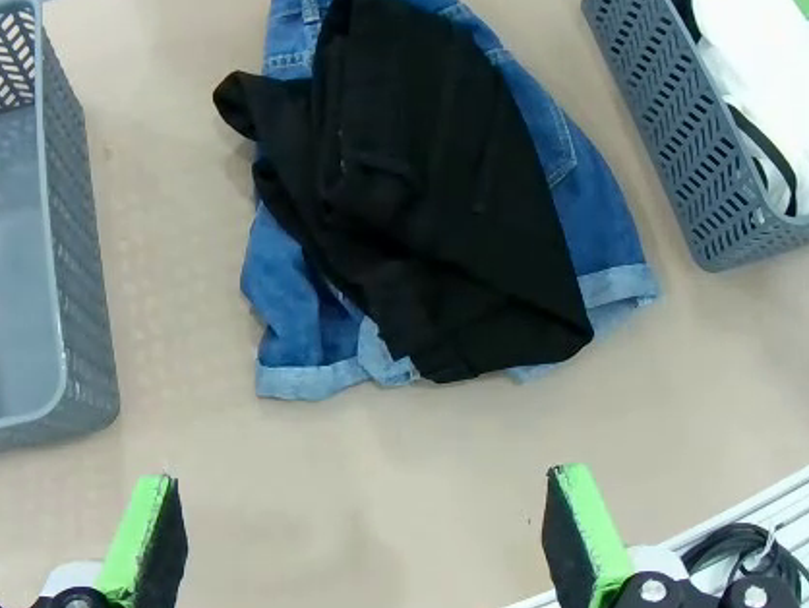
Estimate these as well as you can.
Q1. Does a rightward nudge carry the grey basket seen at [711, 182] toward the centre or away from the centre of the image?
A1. Away from the centre.

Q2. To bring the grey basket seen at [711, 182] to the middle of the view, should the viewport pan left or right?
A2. Right.

